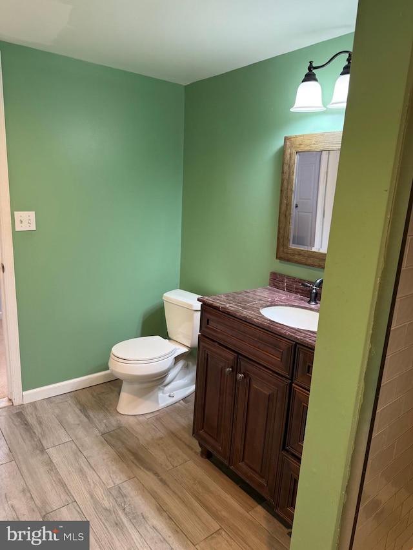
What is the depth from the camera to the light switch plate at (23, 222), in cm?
233.8
